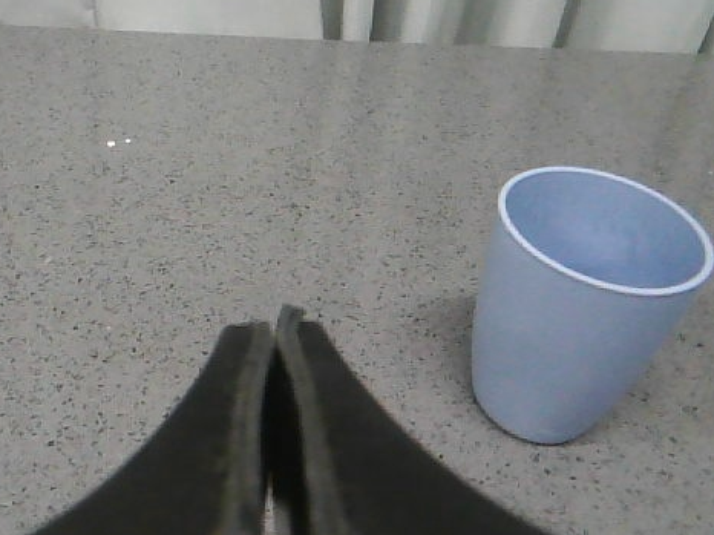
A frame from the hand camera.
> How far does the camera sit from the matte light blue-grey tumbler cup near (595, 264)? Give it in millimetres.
approx. 334 millimetres
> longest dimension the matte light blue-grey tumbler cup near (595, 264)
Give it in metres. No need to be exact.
approx. 0.12 metres
